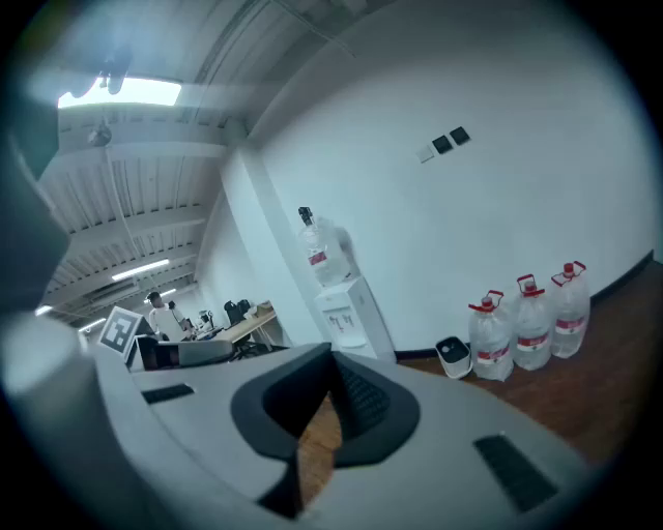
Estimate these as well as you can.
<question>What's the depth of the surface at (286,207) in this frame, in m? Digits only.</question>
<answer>1.43</answer>
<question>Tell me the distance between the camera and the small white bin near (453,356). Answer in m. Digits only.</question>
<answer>0.84</answer>
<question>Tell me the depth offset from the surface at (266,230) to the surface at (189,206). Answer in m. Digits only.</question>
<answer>0.92</answer>
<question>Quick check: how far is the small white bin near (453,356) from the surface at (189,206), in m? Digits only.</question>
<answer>4.12</answer>
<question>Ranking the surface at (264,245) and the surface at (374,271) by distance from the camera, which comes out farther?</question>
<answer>surface at (264,245)</answer>
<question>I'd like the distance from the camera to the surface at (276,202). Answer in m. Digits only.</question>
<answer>1.40</answer>
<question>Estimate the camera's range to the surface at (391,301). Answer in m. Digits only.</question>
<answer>1.13</answer>
